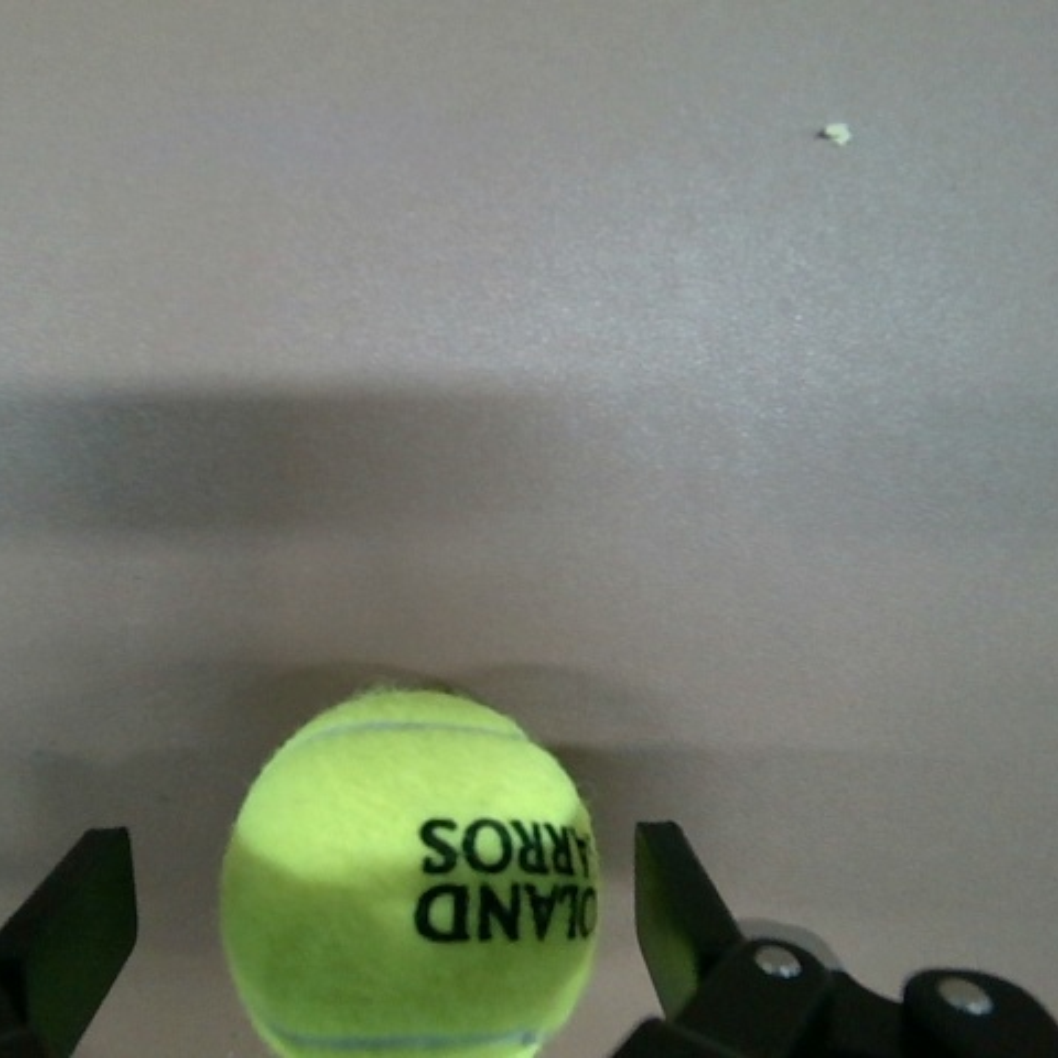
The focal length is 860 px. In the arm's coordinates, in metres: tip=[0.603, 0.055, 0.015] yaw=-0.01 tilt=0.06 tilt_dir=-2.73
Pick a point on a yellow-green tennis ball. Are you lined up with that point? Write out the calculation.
Yellow-green tennis ball: at (411, 876)
Where the gripper would land: (385, 842)
Offset right in the image ~ 0.008 m
Offset up in the image ~ 0.014 m, after correcting for the viewing angle (in raw pixels, the point is below the landing spot)
Image right, in the arm's axes = (cos(yaw), sin(yaw)) = (cos(-0.01), sin(-0.01)) = (1.000, -0.010)
Image up, in the arm's axes = (-sin(yaw), cos(yaw)) = (0.010, 1.000)
Move = offset right * image right + offset up * image up = 0.008 * (1.000, -0.010) + 0.014 * (0.010, 1.000) = (0.008, 0.014) m
New position = tip + move = (0.603, 0.055) + (0.008, 0.014) = (0.611, 0.069) m
Length of the move = sqrt(0.008**2 + 0.014**2) = 0.016 m
Lined up (within 0.02 m)? 0.016 < 0.02, so yes
